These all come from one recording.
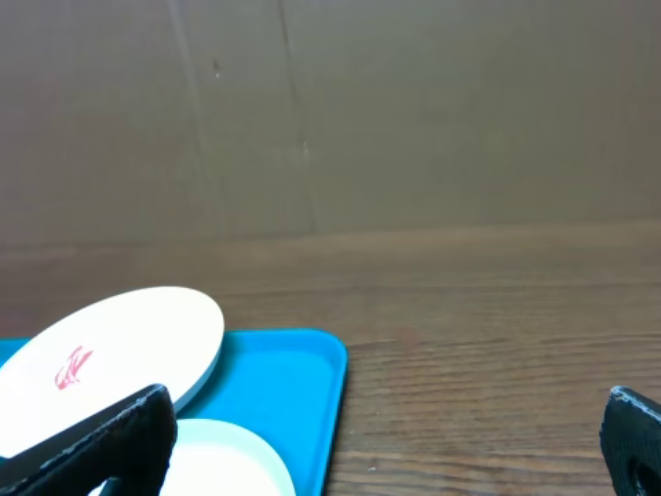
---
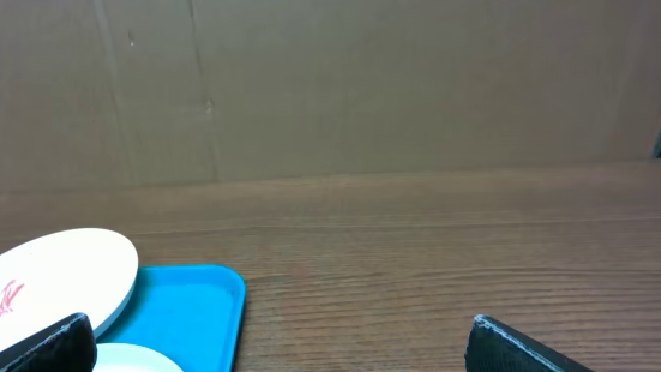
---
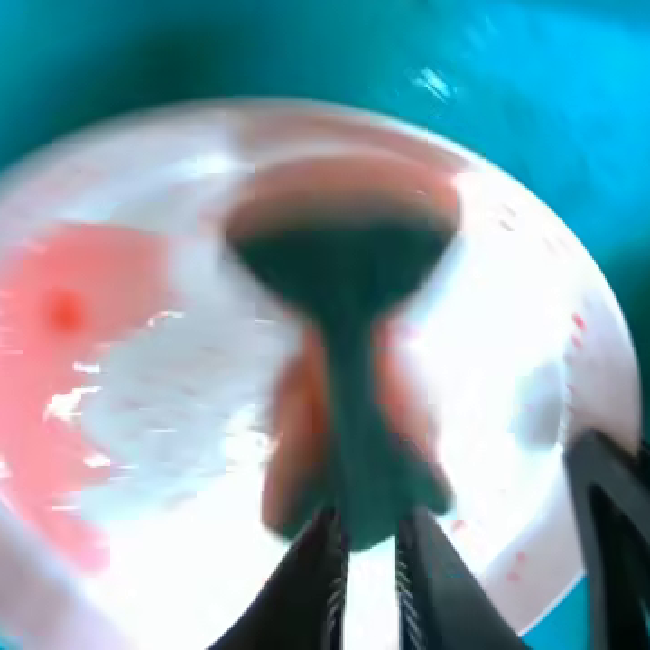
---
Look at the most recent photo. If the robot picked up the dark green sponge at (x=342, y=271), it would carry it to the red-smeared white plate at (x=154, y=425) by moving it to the left in the frame.
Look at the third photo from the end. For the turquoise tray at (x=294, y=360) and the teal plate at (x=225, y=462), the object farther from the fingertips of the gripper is the turquoise tray.
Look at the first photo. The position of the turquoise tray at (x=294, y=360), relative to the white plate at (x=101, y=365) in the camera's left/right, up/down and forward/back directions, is 17cm to the right, 1cm up and 0cm back.
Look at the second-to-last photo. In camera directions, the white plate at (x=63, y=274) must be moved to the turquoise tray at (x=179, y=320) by 14cm to the right, 3cm down and 7cm back.
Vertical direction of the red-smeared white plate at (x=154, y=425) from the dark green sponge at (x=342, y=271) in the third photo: down
